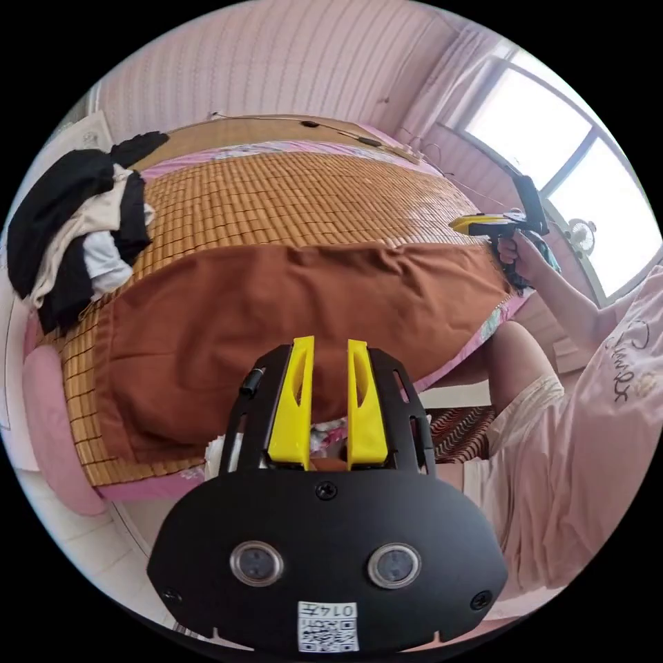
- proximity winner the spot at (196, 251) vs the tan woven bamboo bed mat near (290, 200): the spot at (196, 251)
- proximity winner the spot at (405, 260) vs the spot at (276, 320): the spot at (276, 320)
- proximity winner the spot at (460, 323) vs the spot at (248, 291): the spot at (248, 291)
